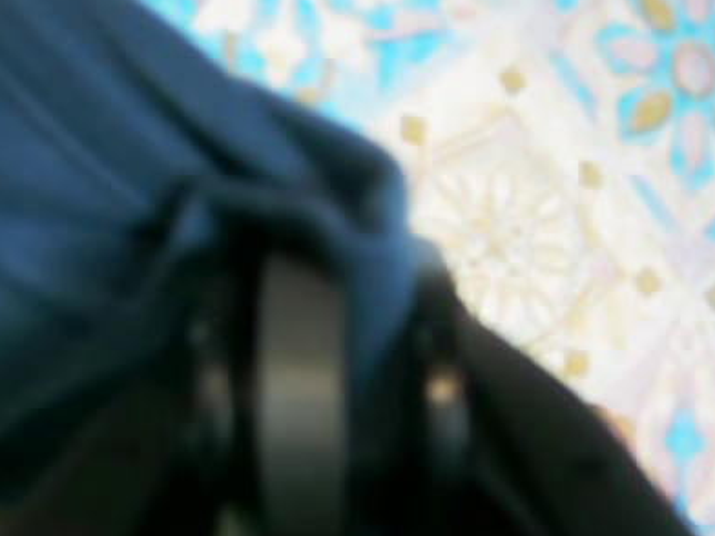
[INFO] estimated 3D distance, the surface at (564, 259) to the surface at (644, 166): 3.9 centimeters.
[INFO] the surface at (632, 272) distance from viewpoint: 27.6 centimeters.
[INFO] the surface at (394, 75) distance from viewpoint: 26.4 centimeters.
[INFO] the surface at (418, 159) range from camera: 26.0 centimeters.
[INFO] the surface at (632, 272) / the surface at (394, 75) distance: 8.4 centimeters.
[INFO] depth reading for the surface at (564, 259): 26.9 centimeters.
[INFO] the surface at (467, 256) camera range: 25.9 centimeters.
